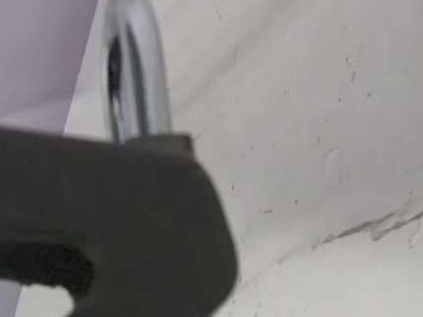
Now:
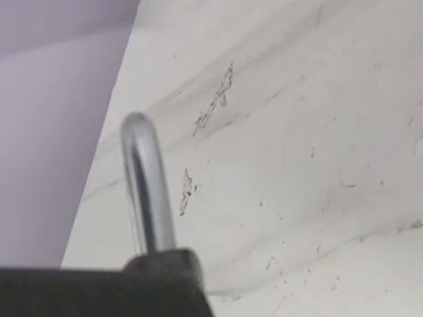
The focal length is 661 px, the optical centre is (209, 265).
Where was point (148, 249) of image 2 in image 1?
moved
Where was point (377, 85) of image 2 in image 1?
[287, 109]
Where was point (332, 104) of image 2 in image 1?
[248, 135]
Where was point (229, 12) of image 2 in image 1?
hidden
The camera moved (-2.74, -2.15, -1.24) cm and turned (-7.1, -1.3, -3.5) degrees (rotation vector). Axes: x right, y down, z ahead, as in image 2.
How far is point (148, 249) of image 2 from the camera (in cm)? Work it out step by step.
Match in image 1: it moved, so can't triangulate
Estimated depth ~ 9.4 cm
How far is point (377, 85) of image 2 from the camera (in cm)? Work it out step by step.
Match in image 1: (287, 109)
Lens distortion: small, but non-square pixels can throw off triangulation
Estimated depth ~ 28.2 cm
